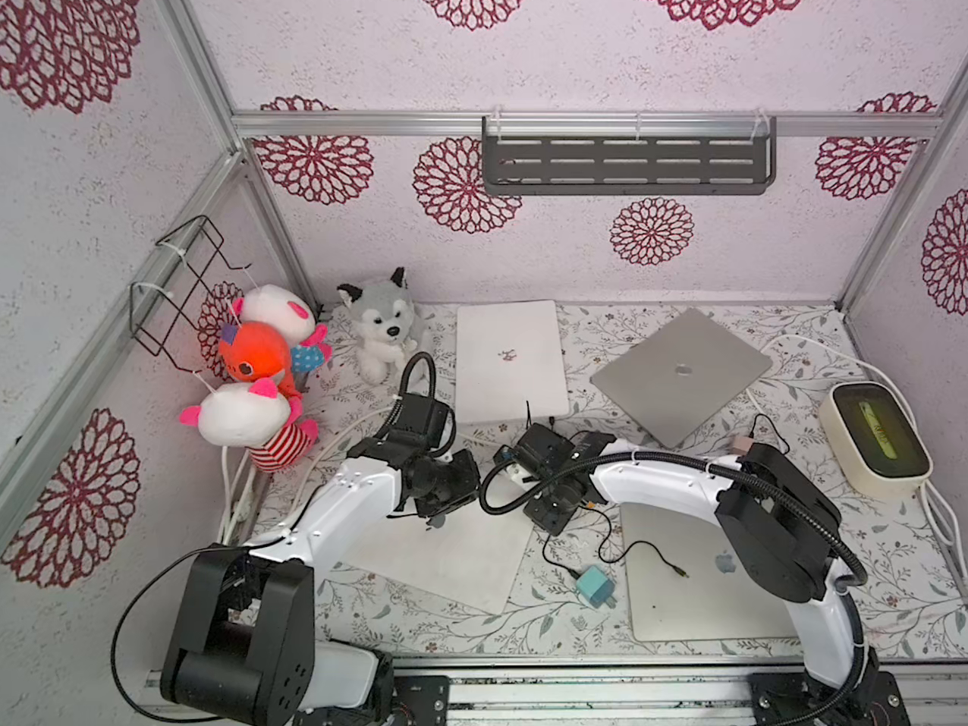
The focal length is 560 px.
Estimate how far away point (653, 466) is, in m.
0.609
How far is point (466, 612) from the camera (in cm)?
83.6
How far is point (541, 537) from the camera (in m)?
0.911
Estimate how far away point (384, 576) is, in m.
0.863
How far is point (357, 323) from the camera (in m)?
0.974
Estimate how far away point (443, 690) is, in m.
0.766
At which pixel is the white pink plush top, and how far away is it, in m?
(278, 306), 0.952 m
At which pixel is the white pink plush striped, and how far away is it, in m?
(259, 416), 0.821 m
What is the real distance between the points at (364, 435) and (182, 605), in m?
0.600
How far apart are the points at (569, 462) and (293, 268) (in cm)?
79.5
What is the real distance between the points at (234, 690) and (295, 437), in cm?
53.7
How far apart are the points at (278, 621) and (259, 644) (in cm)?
2.1
